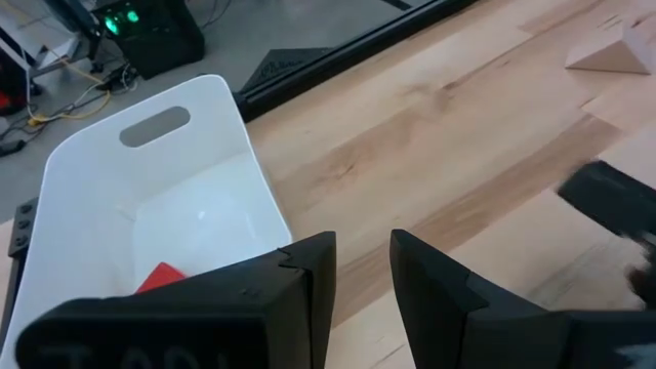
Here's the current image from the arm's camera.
The block @ (616, 51) sits 29.5cm from the gripper's fingertips.
